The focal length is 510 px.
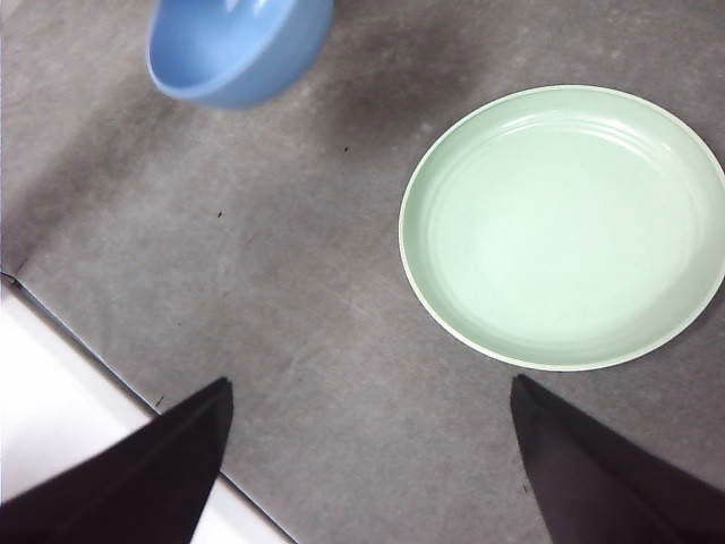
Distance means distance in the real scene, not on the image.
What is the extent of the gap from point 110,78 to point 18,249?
0.20 meters

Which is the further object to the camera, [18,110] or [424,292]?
[18,110]

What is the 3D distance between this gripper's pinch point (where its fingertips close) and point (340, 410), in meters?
0.23

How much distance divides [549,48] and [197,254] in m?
0.33

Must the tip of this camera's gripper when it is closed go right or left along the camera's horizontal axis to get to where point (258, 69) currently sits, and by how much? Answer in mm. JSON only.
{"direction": "left", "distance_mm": 61}

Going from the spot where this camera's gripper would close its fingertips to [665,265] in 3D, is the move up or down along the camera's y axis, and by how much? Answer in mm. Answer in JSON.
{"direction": "up", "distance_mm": 32}

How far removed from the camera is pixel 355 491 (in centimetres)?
32.4

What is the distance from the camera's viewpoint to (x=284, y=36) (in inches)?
10.52

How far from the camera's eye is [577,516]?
92mm

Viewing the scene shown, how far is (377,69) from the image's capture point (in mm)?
446

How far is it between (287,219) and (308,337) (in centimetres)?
10.3

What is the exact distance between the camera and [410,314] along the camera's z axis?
1.171 ft

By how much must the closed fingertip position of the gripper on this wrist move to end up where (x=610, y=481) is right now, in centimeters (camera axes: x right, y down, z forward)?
(3.6, 0.3, -4.3)

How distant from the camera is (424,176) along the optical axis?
1.222ft

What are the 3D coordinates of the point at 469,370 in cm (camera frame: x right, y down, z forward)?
(6.3, 6.5, 33.1)

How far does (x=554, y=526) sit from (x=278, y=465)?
27.5cm

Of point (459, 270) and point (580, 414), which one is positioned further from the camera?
point (459, 270)

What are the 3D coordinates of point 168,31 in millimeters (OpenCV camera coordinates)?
(-138, -163, 349)

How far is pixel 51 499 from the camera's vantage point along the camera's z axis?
0.07 m

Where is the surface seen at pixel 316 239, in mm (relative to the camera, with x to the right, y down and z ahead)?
(-43, -24, 401)

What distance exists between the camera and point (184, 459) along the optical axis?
96 millimetres

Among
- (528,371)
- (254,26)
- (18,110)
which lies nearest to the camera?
(528,371)

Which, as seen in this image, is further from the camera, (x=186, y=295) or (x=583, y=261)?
(x=186, y=295)

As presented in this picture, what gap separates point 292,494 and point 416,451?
0.09 m

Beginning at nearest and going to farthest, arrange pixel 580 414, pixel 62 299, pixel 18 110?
pixel 580 414 → pixel 62 299 → pixel 18 110

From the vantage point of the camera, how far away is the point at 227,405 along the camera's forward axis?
11.8 centimetres

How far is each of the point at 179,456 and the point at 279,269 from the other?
12.25 inches
